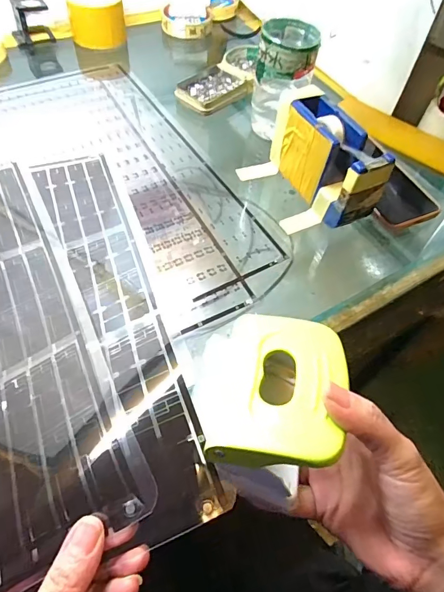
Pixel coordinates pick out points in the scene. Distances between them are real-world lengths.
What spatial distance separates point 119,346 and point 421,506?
0.663 feet

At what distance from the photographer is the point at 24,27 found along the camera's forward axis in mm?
592

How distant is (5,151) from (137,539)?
1.392ft

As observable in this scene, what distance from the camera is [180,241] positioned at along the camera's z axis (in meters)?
0.392

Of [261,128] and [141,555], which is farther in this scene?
[261,128]

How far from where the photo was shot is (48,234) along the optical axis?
38.1cm

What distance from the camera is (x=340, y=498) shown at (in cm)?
25.6

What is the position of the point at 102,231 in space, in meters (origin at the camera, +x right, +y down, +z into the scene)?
(-0.114, -0.061, 0.381)

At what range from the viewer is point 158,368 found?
25.5 cm

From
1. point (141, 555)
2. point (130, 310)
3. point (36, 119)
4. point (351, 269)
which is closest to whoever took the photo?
point (141, 555)

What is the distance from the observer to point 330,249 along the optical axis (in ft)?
2.084

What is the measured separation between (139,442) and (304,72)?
413 mm

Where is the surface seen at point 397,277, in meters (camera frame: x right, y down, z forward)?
(0.173, -0.019, 0.395)

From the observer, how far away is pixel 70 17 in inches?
23.19

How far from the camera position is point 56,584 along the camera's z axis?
188 mm

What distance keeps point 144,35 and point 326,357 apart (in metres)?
0.726

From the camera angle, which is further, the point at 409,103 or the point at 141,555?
the point at 409,103

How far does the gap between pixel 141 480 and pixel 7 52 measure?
648 mm

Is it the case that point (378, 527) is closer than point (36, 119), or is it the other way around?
point (378, 527)

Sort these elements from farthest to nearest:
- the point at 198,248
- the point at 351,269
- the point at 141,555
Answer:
1. the point at 351,269
2. the point at 198,248
3. the point at 141,555

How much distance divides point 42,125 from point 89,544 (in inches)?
18.02

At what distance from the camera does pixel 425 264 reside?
40.7cm

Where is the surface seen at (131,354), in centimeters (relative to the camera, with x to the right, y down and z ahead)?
(-6.1, 3.9, 26.8)
